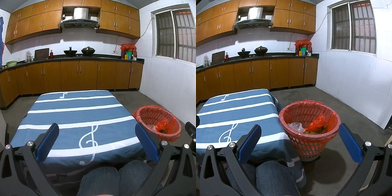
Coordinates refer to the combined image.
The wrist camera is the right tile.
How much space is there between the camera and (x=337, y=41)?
1.66m

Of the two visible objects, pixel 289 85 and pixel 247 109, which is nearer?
pixel 247 109

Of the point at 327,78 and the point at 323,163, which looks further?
the point at 327,78

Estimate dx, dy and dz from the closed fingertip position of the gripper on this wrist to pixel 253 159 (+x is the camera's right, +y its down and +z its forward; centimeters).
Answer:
(-15.4, 17.5, 11.8)

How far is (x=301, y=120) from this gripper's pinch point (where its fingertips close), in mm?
436

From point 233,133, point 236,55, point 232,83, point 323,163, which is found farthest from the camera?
point 236,55

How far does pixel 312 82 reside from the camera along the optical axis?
2337mm

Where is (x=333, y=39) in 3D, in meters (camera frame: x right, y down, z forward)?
(0.869, -1.348, 1.672)

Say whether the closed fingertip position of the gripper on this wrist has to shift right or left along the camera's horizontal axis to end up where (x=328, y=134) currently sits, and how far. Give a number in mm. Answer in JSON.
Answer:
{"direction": "right", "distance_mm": 117}

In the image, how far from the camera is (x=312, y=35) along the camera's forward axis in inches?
82.94

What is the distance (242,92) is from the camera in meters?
0.67

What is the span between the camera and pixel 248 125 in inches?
13.43

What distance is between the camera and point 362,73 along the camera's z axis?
44.46 inches

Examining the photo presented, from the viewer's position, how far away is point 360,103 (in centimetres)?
124.6

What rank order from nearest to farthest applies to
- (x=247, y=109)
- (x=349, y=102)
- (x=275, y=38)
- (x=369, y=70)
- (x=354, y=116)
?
1. (x=247, y=109)
2. (x=369, y=70)
3. (x=354, y=116)
4. (x=349, y=102)
5. (x=275, y=38)

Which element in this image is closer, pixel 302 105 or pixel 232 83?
pixel 302 105

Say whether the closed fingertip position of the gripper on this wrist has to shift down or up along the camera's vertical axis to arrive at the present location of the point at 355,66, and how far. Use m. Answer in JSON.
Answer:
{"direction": "up", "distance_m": 0.559}

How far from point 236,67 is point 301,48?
167.1 cm

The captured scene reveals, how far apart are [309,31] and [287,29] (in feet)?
1.90

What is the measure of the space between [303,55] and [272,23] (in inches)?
44.78

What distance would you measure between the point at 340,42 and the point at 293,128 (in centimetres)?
206.6

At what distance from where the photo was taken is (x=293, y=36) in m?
2.17

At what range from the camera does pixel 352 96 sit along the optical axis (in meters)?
1.38

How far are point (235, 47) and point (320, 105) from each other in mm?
2429

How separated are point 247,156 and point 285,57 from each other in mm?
1986

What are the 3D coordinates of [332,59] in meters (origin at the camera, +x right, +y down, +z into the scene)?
(0.791, -0.804, 1.680)

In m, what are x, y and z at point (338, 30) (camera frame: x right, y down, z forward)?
(0.979, -1.526, 1.518)
